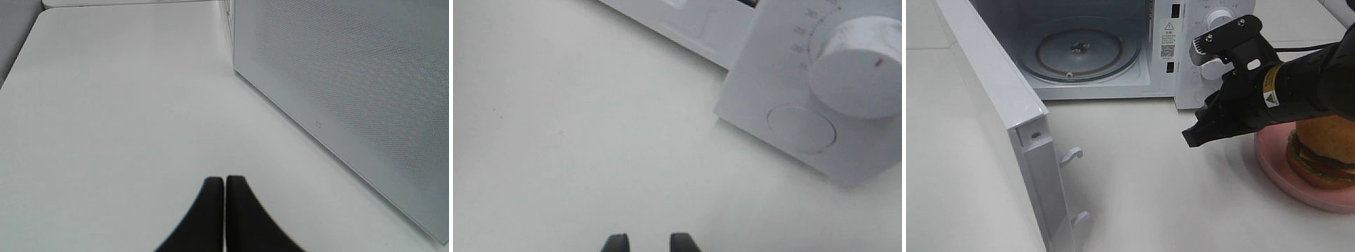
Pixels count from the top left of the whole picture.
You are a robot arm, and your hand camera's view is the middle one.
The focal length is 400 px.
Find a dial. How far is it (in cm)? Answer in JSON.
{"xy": [858, 68], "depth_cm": 14.0}
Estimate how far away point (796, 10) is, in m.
0.154
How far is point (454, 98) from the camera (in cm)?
25.0
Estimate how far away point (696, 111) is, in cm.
26.1
